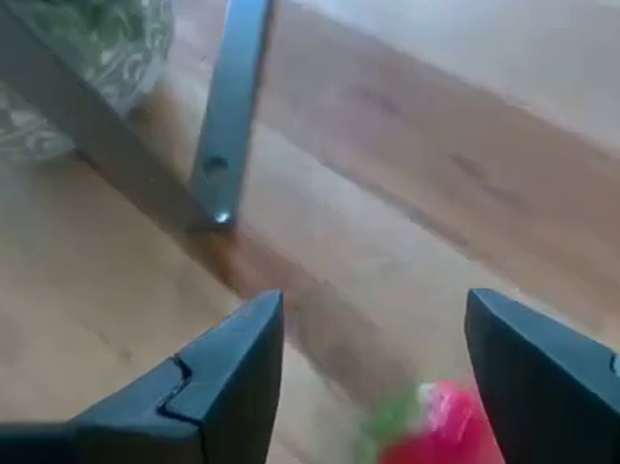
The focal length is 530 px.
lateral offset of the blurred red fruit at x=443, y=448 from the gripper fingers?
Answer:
right by 1.2 cm
